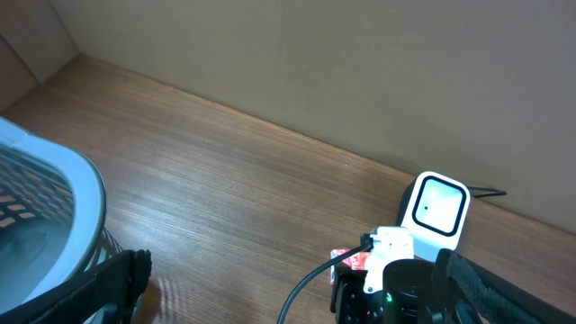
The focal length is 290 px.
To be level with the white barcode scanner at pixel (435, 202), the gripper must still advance 319 millimeters.
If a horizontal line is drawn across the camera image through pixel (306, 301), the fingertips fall above it.
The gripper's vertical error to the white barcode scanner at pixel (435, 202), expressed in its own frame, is 190 millimeters down.
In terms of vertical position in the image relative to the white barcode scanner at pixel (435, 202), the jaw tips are further down.
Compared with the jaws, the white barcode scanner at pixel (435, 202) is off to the right.
